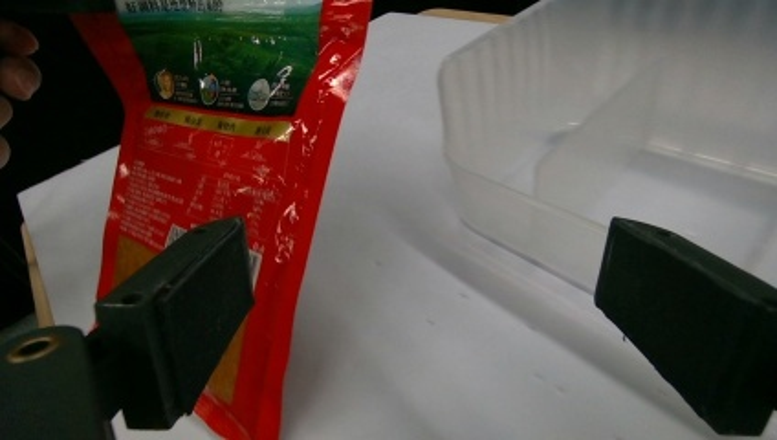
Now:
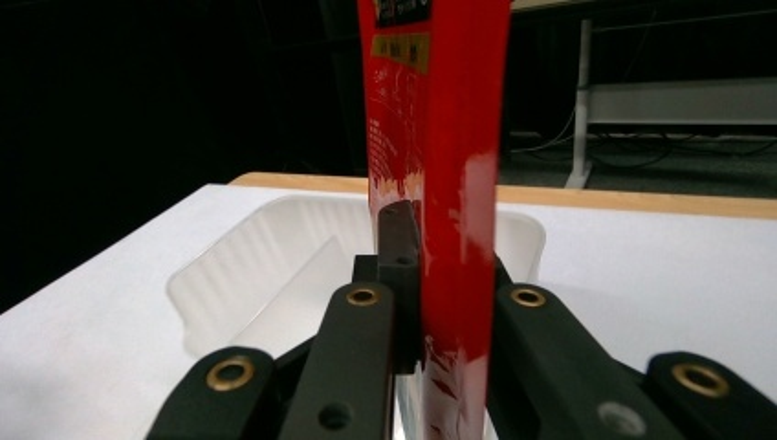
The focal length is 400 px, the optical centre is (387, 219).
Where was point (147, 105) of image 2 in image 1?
out of view
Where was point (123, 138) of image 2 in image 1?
out of view
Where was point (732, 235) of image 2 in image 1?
out of view
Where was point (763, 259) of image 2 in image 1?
out of view
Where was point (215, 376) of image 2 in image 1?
on the gripper
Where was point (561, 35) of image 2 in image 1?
out of view
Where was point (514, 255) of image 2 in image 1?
out of view
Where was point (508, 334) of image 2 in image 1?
on the gripper
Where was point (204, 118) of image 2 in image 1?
out of view
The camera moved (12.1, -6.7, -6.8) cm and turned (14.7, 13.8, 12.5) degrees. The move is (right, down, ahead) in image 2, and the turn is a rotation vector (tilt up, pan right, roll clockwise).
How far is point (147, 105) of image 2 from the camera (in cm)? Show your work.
Match in image 1: out of view, so can't triangulate
Depth by eye ≈ 104.4 cm
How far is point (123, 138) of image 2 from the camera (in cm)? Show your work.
Match in image 1: out of view, so can't triangulate
Depth by eye ≈ 99.7 cm
